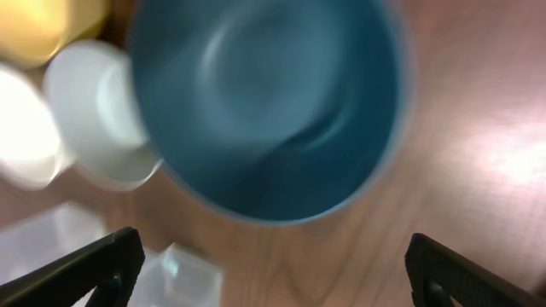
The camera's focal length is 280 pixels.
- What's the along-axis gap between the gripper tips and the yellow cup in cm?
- 21.2 centimeters.
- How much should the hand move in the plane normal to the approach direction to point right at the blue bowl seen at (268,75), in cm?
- Left: 0.3 centimeters, then up: 3.7 centimeters.
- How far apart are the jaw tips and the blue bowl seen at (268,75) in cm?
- 15.1 centimeters.
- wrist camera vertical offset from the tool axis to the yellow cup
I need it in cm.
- Up: 7.4 centimeters.
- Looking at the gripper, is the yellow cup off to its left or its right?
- Left.
